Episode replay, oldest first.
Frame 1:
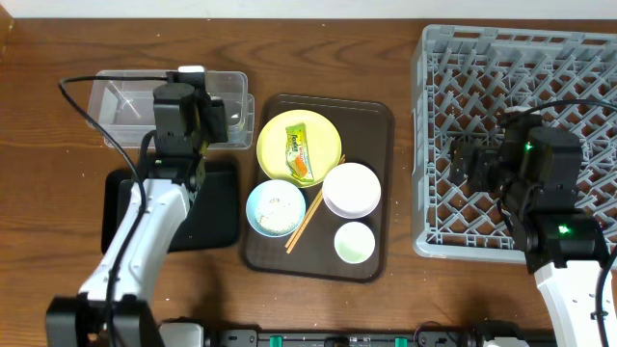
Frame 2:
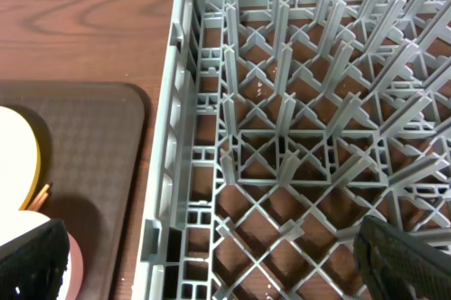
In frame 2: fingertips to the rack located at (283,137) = 23.7 centimetres
